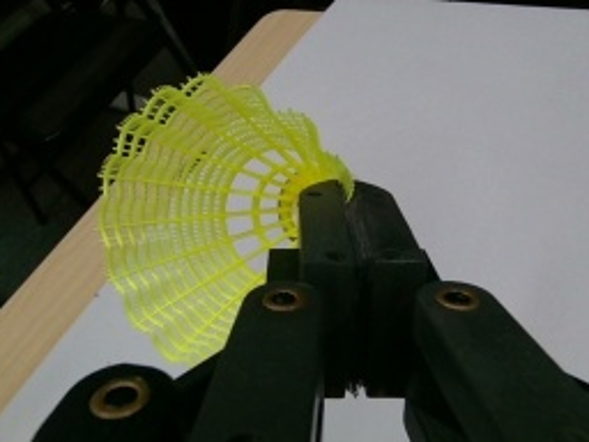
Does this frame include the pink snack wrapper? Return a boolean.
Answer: False
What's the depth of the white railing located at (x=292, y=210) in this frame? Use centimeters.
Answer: I'd need a view that shows the white railing, and this one doesn't.
Find the depth of the shuttlecock located at (x=201, y=233). Use centimeters.
Answer: 16cm
How far is pixel (x=77, y=49) from me, looking through this camera? Use centimeters.
Answer: 110cm
